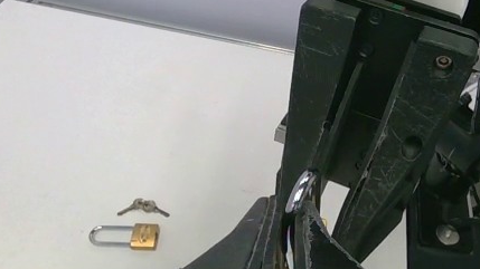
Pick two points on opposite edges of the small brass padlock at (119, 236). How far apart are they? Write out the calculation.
Physical size ≈ 7.7 cm
Opposite edges: (90, 236), (158, 236)
Size in pixels = 158 - 90 = 68 px
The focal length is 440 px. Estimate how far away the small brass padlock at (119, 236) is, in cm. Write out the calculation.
Depth = focal length · physical size / size in pixels = 440 · 7.7 / 68 = 49.8 cm
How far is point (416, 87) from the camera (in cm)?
16.4
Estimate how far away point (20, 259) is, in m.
0.46
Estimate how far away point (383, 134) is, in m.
0.17
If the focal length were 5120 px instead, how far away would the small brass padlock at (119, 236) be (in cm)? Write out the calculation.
Depth = focal length · physical size / size in pixels = 5120 · 7.7 / 68 = 579.8 cm
